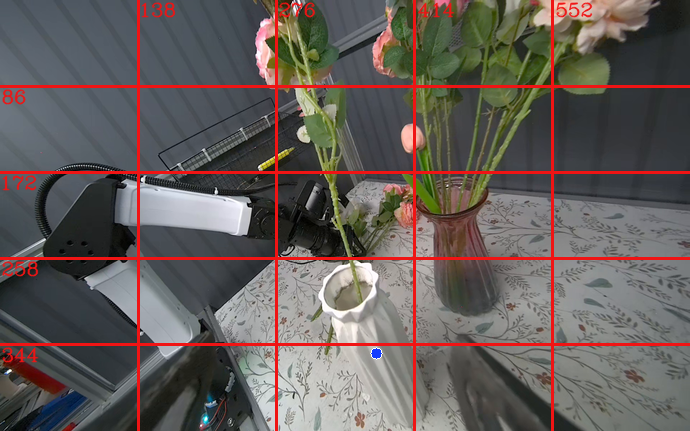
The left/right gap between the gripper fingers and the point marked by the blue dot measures 50 mm to the right.
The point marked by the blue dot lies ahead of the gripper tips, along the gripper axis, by 107 mm.
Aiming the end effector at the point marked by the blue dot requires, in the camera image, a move down.
